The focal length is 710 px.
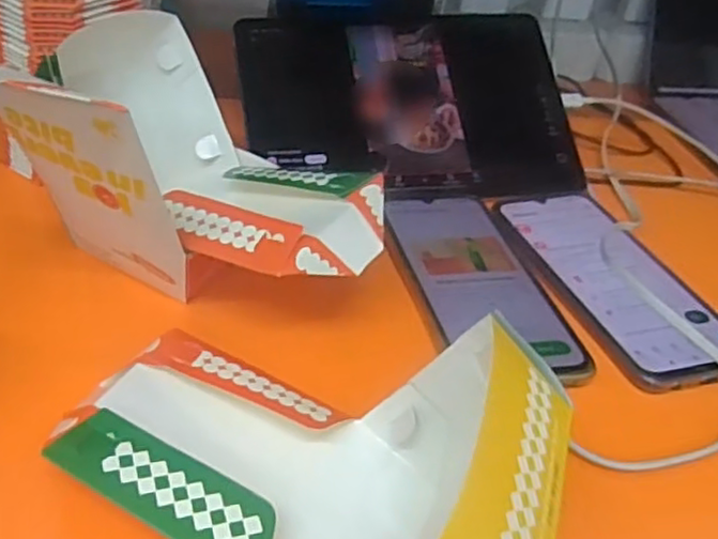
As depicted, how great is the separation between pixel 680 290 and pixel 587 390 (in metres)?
0.110

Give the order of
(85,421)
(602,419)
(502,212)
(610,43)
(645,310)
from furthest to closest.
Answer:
1. (610,43)
2. (502,212)
3. (645,310)
4. (602,419)
5. (85,421)

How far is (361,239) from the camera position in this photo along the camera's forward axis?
0.392 metres

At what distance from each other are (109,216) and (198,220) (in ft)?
0.158

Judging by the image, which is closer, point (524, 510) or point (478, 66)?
point (524, 510)

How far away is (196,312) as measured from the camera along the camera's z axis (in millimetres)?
413

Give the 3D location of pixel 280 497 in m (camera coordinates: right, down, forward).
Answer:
(-0.036, 0.103, 0.319)

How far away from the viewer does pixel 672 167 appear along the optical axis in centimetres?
62.1

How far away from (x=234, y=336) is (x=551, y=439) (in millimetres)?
206

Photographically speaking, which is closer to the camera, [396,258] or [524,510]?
[524,510]

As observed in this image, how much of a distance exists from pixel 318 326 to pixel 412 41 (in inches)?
10.31

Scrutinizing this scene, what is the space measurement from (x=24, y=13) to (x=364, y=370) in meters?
0.311

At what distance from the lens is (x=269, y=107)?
0.519 m

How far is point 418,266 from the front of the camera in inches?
17.93

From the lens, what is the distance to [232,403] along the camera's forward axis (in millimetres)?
339

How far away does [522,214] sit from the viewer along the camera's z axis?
517 mm

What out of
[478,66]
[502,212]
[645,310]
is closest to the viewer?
[645,310]

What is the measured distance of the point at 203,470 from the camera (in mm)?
301

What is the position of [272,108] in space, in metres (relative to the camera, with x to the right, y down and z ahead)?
(-0.065, -0.119, 0.519)

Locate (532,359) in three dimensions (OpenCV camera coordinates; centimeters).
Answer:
(6.5, 3.5, 28.9)

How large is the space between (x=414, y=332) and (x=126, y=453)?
19.3 cm

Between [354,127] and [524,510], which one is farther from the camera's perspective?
[354,127]

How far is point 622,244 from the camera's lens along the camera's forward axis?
0.500m
